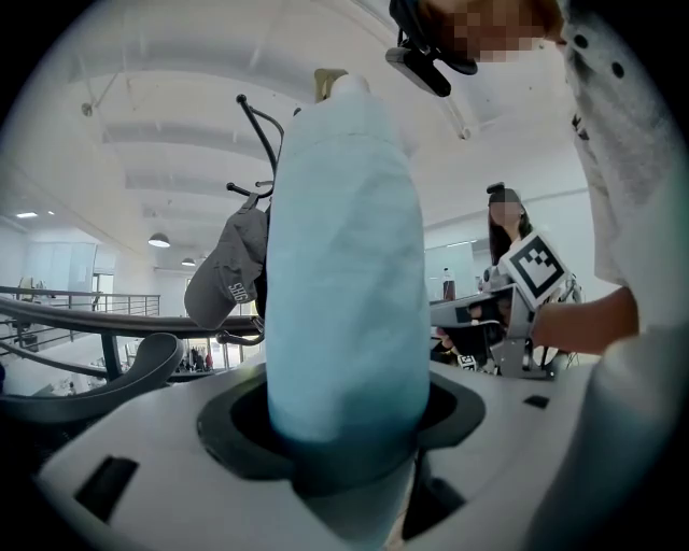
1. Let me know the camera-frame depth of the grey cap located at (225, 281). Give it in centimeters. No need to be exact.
About 25 centimeters
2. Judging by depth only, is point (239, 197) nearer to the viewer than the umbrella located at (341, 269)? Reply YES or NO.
NO
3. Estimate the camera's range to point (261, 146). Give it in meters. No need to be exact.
About 2.35 meters
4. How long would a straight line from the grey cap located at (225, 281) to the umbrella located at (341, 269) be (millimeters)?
About 287 millimeters
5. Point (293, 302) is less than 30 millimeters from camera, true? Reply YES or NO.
NO
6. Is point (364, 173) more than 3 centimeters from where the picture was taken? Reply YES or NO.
YES
